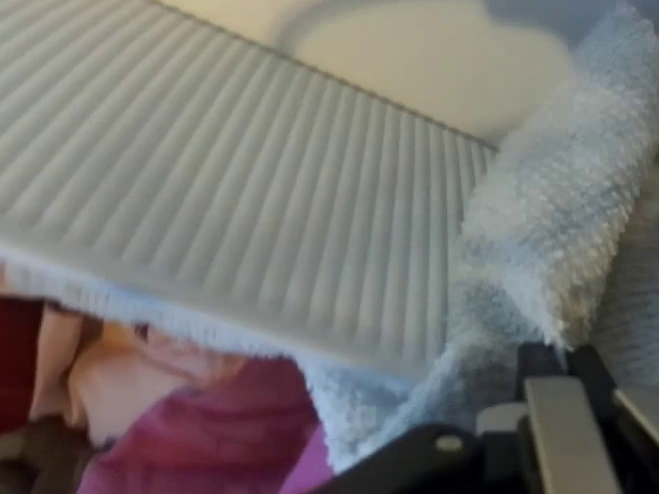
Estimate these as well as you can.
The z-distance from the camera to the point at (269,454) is 34.7 centimeters.
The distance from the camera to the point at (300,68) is 28.3 centimeters.
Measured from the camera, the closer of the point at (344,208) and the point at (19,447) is the point at (344,208).
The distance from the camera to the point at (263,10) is 27.8 centimeters.
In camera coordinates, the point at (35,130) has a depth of 19.7 centimeters.
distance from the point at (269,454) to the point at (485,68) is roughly 20.1 centimeters
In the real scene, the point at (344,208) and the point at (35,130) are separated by 8.1 centimeters, point to point.
